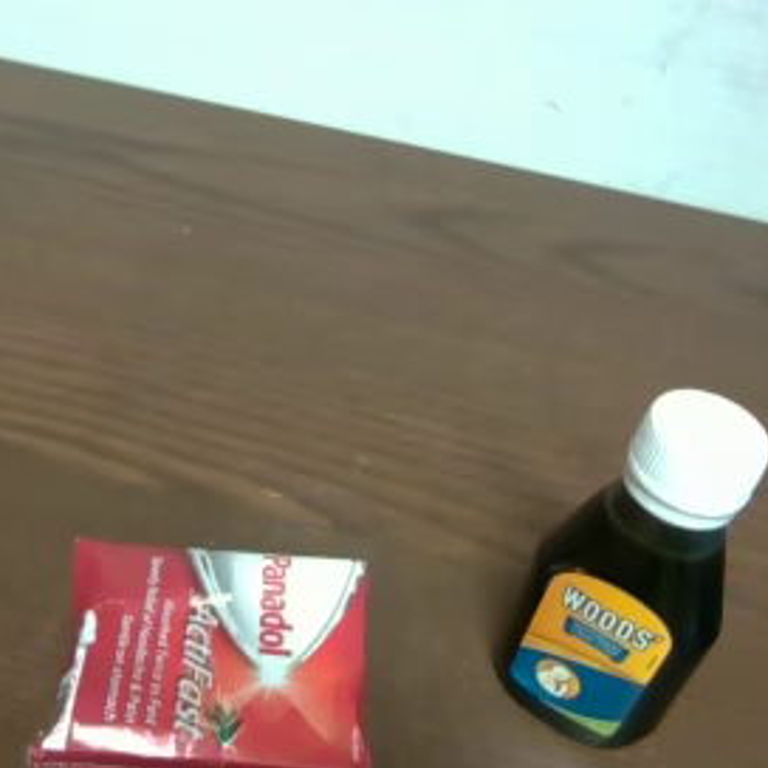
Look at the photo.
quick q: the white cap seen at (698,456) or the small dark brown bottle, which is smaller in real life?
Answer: white cap
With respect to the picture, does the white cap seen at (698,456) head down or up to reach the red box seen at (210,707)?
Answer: down
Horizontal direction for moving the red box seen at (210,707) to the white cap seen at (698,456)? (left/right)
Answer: right
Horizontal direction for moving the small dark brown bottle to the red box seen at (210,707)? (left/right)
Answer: left
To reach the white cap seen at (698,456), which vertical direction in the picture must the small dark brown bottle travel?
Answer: up
